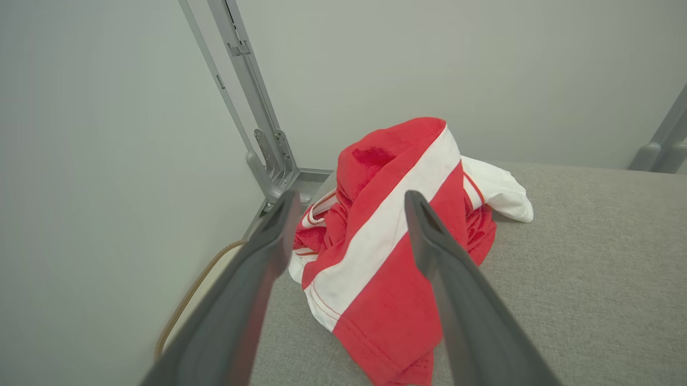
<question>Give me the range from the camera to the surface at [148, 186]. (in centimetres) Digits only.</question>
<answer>43.6</answer>
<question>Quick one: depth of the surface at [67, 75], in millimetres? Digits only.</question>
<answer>318</answer>
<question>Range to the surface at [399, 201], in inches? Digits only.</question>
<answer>9.8</answer>
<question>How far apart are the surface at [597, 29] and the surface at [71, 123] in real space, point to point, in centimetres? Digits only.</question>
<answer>84.0</answer>
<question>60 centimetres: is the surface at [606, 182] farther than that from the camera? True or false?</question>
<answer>False.</answer>
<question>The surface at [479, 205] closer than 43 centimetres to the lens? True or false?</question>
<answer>True.</answer>
